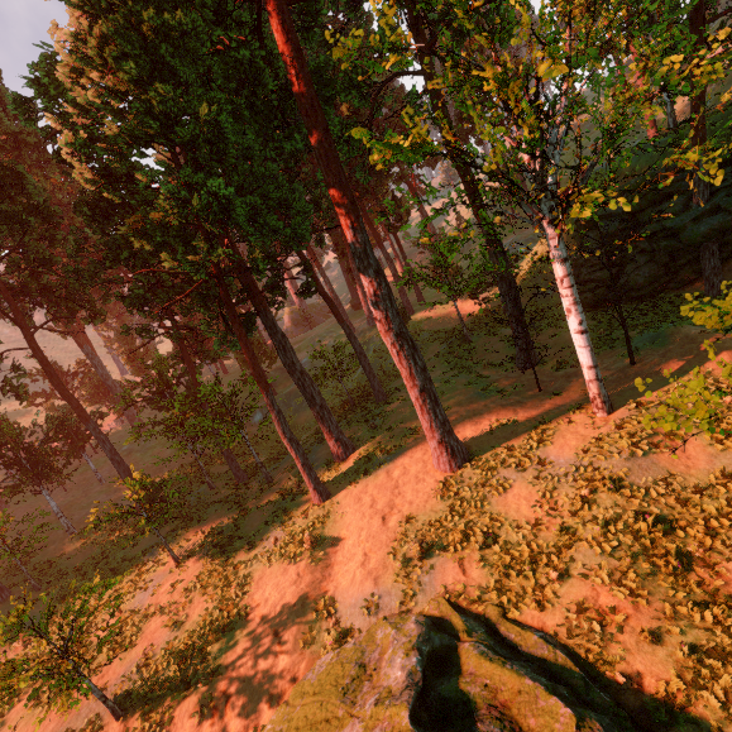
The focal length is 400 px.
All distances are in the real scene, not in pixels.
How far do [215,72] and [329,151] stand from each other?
5297 millimetres

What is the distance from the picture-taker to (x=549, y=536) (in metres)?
12.5

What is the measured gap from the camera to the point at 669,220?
2202cm

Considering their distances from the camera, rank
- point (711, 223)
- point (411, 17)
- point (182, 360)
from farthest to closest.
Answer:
point (182, 360)
point (711, 223)
point (411, 17)

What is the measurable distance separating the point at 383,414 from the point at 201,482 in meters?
16.4

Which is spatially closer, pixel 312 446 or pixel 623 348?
pixel 623 348

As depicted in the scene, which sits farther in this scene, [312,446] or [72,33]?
[312,446]

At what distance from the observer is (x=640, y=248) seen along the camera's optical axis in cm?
2443

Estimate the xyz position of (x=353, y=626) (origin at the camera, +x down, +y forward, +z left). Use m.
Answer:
(8.51, 13.00, 0.40)

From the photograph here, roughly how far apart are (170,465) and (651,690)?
121 ft

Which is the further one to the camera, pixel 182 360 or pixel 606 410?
pixel 182 360

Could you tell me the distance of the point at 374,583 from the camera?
13.7 m

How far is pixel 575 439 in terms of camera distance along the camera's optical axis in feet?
50.6

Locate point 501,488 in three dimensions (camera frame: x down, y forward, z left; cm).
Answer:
(465, 1508, -512)

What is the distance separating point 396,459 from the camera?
19.7 metres

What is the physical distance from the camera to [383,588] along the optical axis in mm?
13416

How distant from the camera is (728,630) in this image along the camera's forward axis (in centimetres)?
820

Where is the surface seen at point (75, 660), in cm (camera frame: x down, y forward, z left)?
(867, 1183, 853)

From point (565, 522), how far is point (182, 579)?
17244mm

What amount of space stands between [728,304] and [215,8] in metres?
19.5

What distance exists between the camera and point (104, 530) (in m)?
28.5

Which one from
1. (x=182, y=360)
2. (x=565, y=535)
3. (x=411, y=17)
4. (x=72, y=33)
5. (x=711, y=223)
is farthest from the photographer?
(x=182, y=360)

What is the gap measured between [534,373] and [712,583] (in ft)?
37.9
